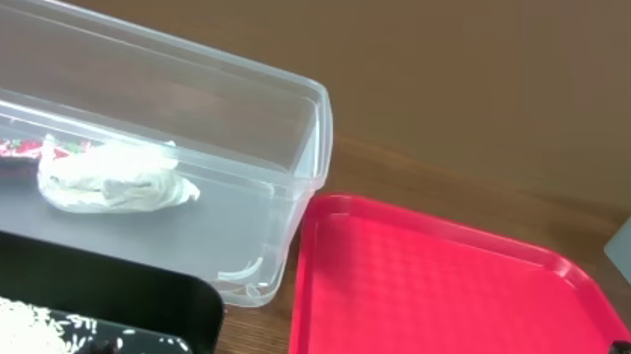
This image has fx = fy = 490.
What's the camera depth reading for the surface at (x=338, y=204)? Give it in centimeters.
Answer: 45.7cm
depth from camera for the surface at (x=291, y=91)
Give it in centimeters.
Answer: 43.0cm
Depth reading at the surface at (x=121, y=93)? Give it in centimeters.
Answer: 44.2cm
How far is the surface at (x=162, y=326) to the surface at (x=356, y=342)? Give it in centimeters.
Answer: 12.4cm
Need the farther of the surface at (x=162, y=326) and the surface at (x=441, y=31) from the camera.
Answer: the surface at (x=441, y=31)
